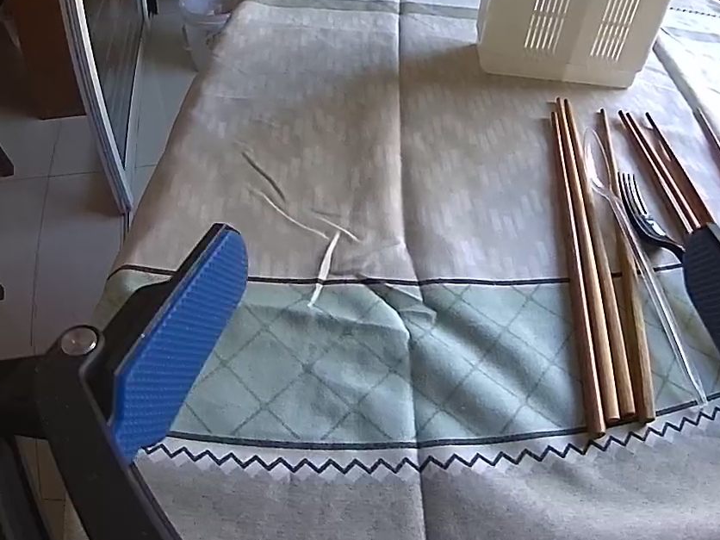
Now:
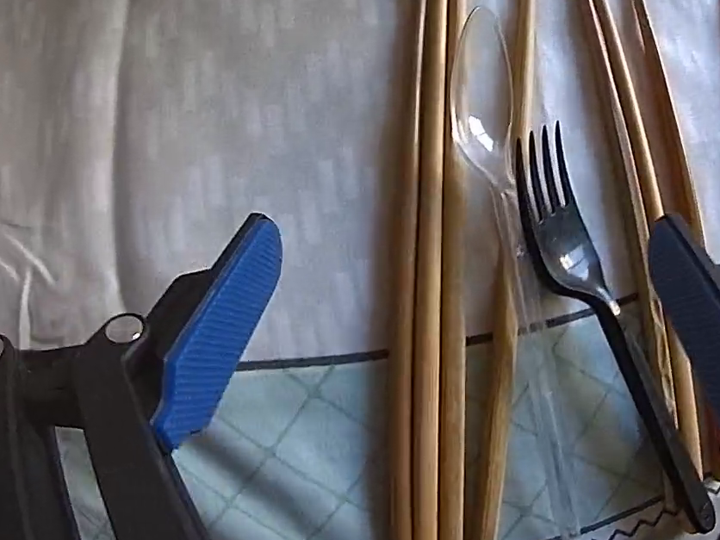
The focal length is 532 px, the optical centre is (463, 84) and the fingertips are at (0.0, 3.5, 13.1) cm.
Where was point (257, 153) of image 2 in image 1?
[488, 191]
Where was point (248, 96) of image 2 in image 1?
[479, 168]
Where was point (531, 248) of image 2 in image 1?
[633, 225]
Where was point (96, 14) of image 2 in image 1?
[383, 126]
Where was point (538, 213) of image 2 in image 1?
[633, 212]
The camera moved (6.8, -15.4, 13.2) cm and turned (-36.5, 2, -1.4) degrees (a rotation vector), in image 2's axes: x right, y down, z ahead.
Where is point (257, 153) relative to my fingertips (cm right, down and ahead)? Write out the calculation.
Same point in image 1: (488, 191)
Lens distortion: small
With the camera's turn undone = (488, 191) rotated by (36.5, -2, 1.4) degrees = (472, -165)
Parallax in y = -165 − 153 = -318 px
Pixels from centre = -165 − 84 = -249 px
Depth = (focal length × move down − pixels from centre × move ahead) ÷ parallax = (532 × (-15.4) − (-249) × 13.2) ÷ (-318) = (-8192.8 − (-3286.8)) ÷ (-318) = -4906 ÷ (-318) = 15.4 cm
Right of the camera ≈ -6.3 cm
Down from the camera ≈ 2.1 cm
From the fingertips = (right, down, depth) − fingertips = (-6.3, 2.1, 15.4) − (0.0, 3.5, 13.1) = (-6.3, -1.4, 2.3) cm
Between the fingers? no
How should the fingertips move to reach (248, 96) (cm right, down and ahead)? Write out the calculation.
Same point in image 1: (479, 168)
Lens distortion: small
With the camera's turn undone = (479, 168) rotated by (36.5, -2, 1.4) degrees = (463, -193)
Parallax in y = -193 − 96 = -289 px
Pixels from centre = -193 − 84 = -277 px
Depth = (focal length × move down − pixels from centre × move ahead) ÷ parallax = (532 × (-15.4) − (-277) × 13.2) ÷ (-289) = (-8192.8 − (-3656.4)) ÷ (-289) = -4536.4 ÷ (-289) = 15.7 cm
Right of the camera ≈ -6.8 cm
Down from the camera ≈ 0.4 cm
From the fingertips = (right, down, depth) − fingertips = (-6.8, 0.4, 15.7) − (0.0, 3.5, 13.1) = (-6.8, -3.1, 2.6) cm
Between the fingers? no
